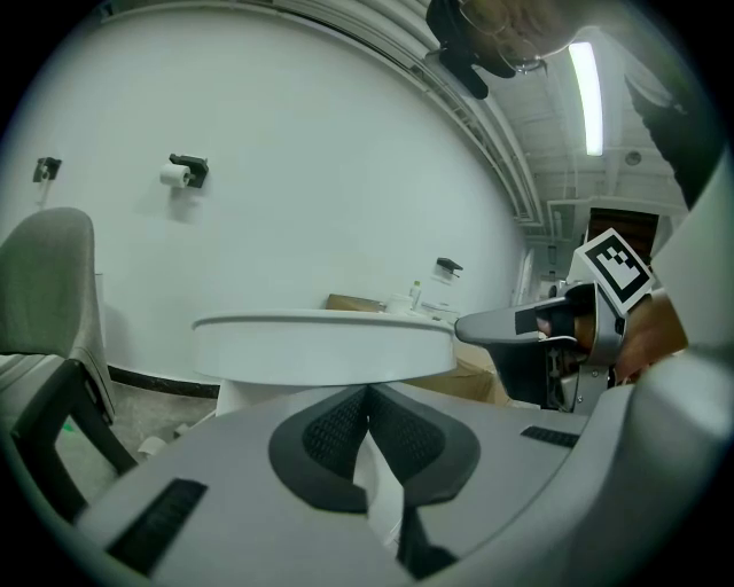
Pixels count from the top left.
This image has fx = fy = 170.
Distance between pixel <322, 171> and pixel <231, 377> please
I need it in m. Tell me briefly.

0.968 metres

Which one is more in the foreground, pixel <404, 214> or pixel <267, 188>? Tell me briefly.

Pixel <267, 188> is in front.

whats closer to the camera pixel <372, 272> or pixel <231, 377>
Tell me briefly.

Should be pixel <231, 377>.

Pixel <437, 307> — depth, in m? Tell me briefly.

Roughly 1.059 metres from the viewpoint.

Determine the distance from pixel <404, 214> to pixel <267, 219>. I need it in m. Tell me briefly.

My estimate is 0.827 metres.

